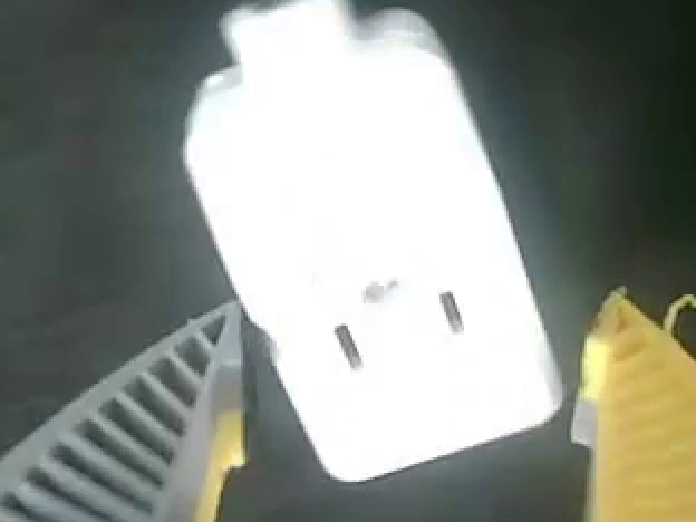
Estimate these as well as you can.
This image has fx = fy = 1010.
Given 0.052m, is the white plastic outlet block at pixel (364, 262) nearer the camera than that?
Nope.
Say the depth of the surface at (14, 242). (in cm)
13.2cm.
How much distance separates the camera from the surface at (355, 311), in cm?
11.8cm.
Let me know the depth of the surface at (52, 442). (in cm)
9.9cm.
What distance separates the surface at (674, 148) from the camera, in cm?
12.8cm.
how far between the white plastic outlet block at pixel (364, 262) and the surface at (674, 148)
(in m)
0.044m.
